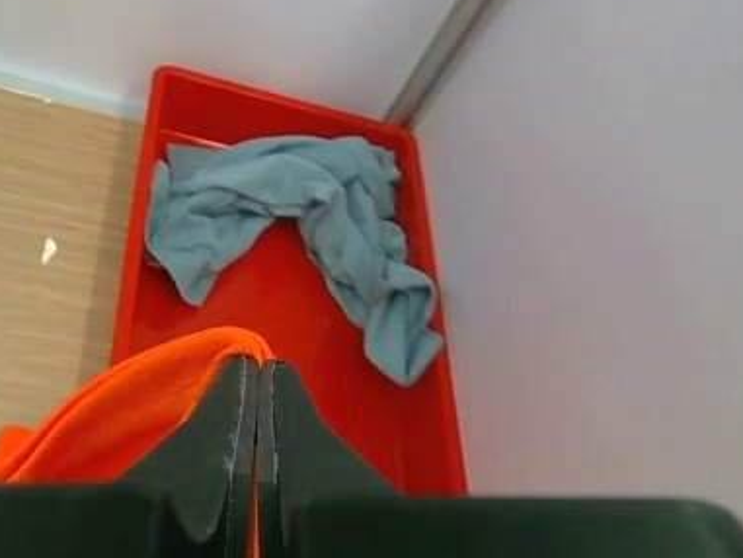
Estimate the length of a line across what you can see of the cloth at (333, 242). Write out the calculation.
Physical size ≈ 26.7 cm
Edge pixels: (155, 175), (430, 280)
Size in the image = √((430 − 155)² + (280 − 175)²) = 294 px
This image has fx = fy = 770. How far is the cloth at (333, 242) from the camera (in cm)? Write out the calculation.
Depth = focal length × physical size ÷ size in the image = 770 × 26.7 ÷ 294 = 69.9 cm
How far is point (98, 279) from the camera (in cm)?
69.2
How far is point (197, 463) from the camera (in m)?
0.090
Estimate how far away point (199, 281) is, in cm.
68.9
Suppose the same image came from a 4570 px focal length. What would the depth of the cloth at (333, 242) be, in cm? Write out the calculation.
Depth = focal length × physical size ÷ size in the image = 4570 × 26.7 ÷ 294 = 415.0 cm
